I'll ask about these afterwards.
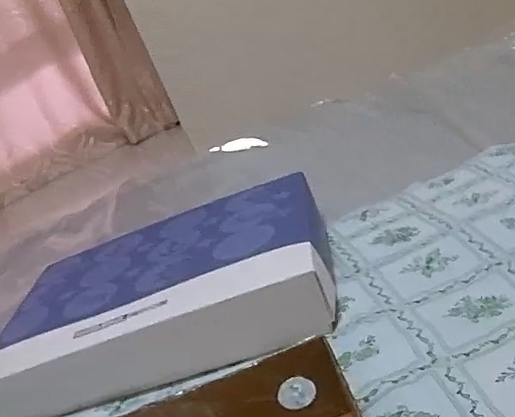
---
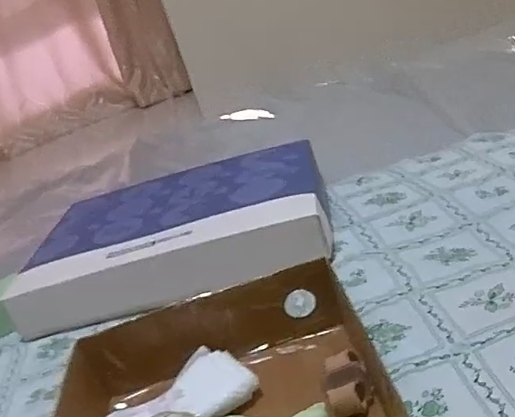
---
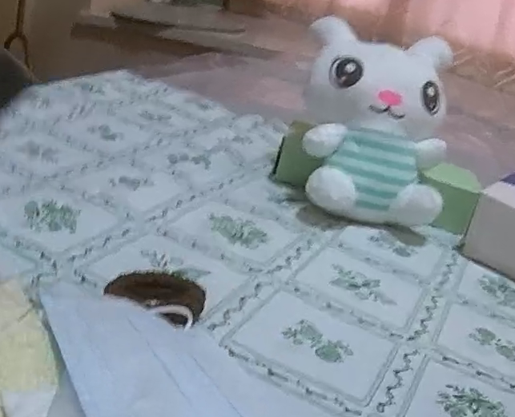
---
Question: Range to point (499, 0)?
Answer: 182.5 centimeters

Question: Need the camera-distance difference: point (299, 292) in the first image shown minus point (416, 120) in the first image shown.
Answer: -48.1 centimeters

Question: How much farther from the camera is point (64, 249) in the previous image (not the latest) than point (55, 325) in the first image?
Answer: 11.6 centimeters

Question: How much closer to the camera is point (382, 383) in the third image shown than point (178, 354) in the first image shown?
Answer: 18.0 centimeters

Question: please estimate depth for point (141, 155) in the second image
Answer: 120.8 centimeters

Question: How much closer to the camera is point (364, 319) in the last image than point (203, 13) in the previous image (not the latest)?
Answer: 101.4 centimeters

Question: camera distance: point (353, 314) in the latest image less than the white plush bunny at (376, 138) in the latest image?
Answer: yes

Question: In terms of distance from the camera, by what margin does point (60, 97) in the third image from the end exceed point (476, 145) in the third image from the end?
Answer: 125.1 centimeters

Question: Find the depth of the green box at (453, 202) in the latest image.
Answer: 51.8 centimeters

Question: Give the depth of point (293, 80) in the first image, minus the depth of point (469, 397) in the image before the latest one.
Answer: 97.4 centimeters

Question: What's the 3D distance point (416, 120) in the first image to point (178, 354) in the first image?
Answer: 62.3 centimeters

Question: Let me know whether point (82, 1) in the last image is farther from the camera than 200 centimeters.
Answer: no

